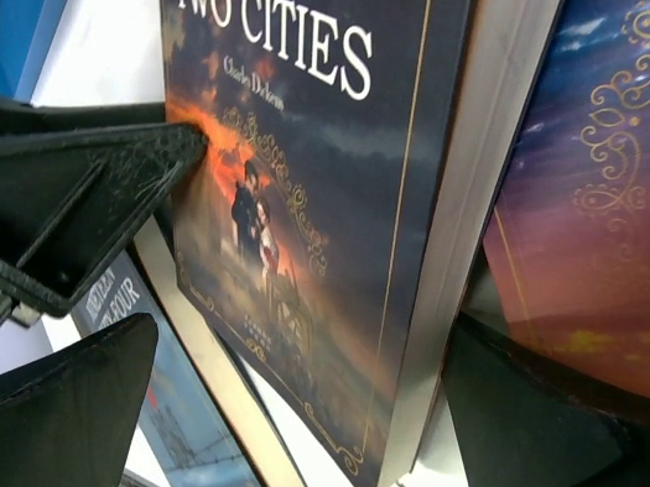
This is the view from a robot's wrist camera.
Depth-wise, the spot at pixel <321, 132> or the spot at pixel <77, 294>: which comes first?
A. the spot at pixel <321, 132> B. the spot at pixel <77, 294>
A
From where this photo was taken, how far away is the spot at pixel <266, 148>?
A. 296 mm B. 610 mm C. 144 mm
C
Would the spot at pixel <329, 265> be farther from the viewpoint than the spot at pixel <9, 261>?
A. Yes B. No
B
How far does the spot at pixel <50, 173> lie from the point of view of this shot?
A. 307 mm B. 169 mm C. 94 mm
B
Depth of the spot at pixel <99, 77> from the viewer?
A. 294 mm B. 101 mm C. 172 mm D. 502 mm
A
